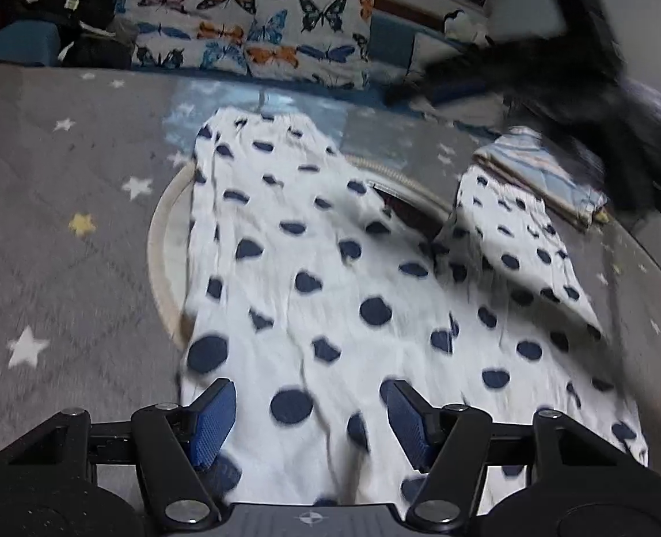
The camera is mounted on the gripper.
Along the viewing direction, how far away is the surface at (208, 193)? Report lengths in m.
0.324 m.

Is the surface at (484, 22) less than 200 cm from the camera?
No.

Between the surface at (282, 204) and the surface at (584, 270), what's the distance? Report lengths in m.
0.365 m.

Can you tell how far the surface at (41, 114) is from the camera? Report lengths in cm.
34.8 cm.

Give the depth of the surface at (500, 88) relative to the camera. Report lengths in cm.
26.1 cm.

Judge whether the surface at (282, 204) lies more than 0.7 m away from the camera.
No.

